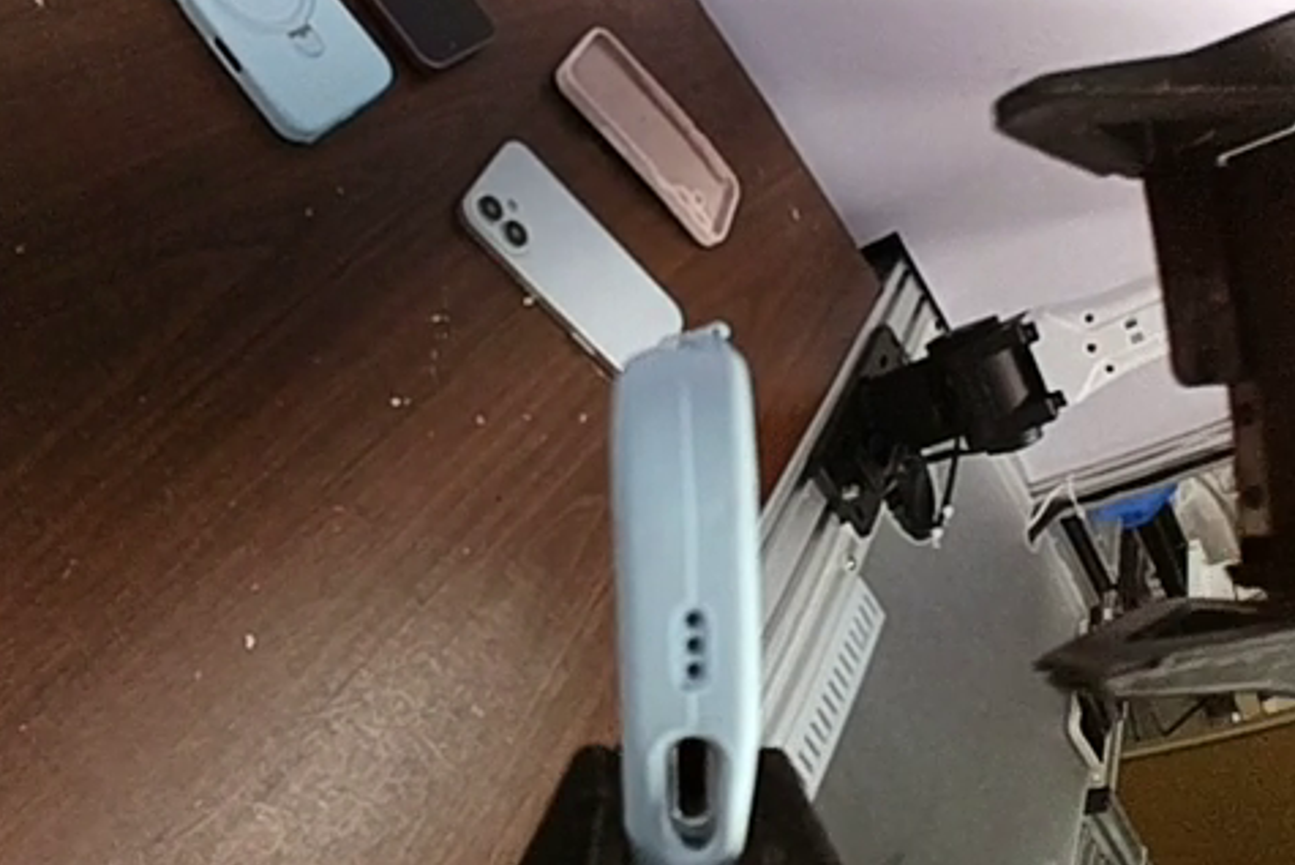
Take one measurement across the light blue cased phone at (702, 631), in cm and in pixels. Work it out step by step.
Physical size ≈ 1.2 cm
Edges: (619, 634), (758, 629)
Size in the image = √((758 − 619)² + (634 − 629)²) = 139 px
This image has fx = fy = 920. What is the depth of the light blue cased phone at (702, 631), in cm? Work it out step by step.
Depth = focal length × physical size / size in the image = 920 × 1.2 / 139 = 7.9 cm
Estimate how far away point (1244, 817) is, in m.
2.212
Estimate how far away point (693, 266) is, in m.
0.575
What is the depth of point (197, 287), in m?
0.322
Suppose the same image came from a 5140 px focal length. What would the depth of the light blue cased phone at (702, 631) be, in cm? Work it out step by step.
Depth = focal length × physical size / size in the image = 5140 × 1.2 / 139 = 44.4 cm
